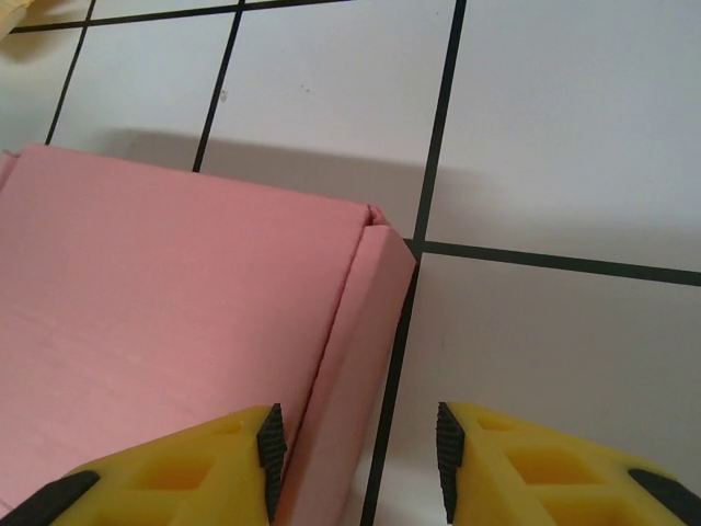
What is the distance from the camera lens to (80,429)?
0.12 m

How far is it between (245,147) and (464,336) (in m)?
0.11

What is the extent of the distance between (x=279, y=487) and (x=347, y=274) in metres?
0.05

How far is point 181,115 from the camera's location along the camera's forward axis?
0.632ft

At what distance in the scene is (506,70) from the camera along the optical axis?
14.6cm

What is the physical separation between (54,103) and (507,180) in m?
0.23

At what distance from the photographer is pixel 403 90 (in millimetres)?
158

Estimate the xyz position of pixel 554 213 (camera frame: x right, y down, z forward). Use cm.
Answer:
(6.3, -1.7, 13.2)

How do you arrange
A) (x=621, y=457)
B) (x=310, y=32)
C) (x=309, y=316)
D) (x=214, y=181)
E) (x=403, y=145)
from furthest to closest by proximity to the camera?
(x=310, y=32) → (x=403, y=145) → (x=214, y=181) → (x=309, y=316) → (x=621, y=457)

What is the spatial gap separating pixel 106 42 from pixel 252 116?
0.11 metres

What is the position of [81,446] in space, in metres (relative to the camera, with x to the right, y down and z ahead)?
(-0.074, 0.049, 0.118)

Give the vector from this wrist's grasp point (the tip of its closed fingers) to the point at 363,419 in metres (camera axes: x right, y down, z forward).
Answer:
(0.002, 0.011, 0.038)

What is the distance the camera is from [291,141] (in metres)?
0.17

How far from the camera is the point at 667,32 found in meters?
0.13

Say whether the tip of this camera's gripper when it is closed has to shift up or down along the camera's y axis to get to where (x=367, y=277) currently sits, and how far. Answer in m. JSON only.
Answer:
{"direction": "up", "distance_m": 0.032}

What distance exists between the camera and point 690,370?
0.368ft

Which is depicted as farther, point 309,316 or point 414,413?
point 414,413

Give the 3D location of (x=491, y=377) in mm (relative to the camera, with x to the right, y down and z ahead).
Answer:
(42, 33, 128)

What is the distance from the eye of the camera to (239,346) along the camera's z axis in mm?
110

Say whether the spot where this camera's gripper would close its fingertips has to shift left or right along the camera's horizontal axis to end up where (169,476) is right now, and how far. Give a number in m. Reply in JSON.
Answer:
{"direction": "left", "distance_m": 0.032}

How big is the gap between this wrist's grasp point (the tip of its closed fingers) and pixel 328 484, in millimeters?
34

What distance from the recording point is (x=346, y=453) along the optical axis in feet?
0.41

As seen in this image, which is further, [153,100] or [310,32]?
[153,100]

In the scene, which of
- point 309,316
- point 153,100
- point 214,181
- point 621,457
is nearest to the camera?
point 621,457

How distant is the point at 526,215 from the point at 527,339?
0.04m

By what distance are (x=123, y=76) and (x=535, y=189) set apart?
0.20 m

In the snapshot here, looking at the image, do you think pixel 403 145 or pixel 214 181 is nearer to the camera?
pixel 214 181
